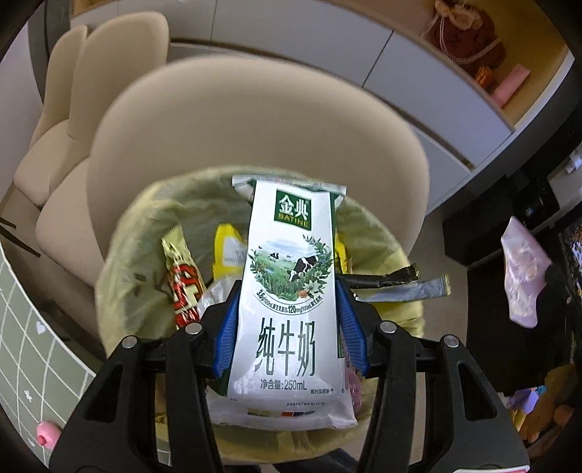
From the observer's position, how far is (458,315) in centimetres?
117.5

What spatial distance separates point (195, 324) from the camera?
0.256 feet

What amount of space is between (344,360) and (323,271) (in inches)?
1.91

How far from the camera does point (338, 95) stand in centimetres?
16.1

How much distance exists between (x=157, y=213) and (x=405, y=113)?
572mm

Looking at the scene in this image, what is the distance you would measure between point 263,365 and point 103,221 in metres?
0.198

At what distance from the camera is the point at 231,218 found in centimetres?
19.2

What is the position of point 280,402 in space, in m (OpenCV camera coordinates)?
(-0.003, 0.076, 0.079)

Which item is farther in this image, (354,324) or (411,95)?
(411,95)

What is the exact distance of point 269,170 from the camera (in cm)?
19.3

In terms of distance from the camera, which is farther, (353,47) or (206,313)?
(353,47)

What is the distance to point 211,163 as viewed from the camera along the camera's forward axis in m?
0.171

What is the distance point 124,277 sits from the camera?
103 mm

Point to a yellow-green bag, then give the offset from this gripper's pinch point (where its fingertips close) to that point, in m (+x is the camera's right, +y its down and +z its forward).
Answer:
(145,218), offset (-0.096, -0.044, -0.003)

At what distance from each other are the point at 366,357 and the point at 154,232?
13.9 centimetres

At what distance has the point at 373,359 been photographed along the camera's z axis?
65 mm

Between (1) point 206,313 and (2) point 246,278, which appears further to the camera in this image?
(2) point 246,278

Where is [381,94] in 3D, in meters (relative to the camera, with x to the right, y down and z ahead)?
(0.223, -0.334, 0.432)

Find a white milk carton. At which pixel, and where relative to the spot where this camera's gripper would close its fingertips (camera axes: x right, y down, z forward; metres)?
(291,291), offset (0.001, -0.005, -0.021)
